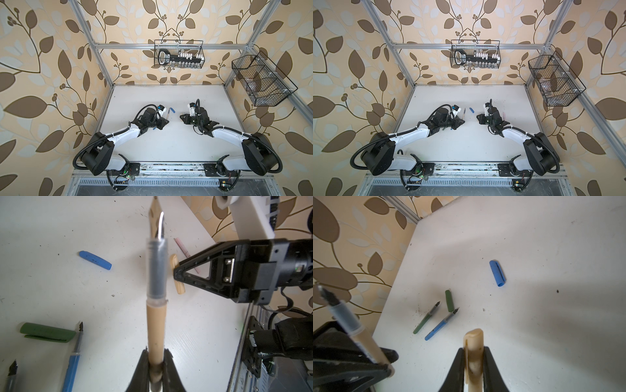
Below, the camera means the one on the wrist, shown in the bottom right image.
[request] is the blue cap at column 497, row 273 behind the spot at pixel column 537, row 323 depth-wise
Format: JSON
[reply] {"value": true}
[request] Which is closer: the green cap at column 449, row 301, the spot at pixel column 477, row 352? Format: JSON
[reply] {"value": "spot at pixel column 477, row 352"}
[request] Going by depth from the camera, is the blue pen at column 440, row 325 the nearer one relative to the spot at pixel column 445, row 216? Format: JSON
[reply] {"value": true}
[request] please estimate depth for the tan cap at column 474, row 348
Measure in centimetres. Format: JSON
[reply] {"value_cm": 8.2}
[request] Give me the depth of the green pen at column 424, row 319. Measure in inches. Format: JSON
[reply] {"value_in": 12.0}
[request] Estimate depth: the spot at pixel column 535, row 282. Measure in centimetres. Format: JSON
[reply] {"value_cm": 18.0}
